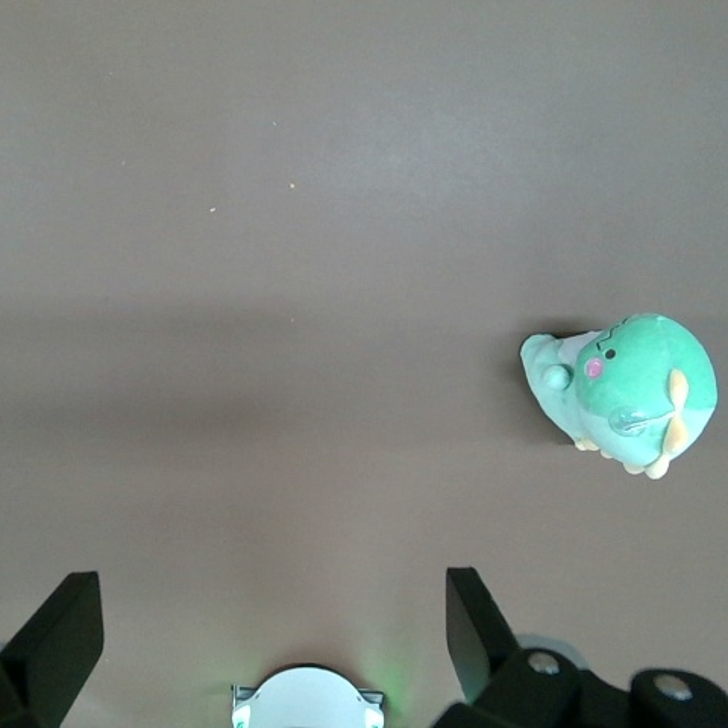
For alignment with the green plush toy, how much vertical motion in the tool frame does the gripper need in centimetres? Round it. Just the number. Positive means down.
-1
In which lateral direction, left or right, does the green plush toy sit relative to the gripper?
right
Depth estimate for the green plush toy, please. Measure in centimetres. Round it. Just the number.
45
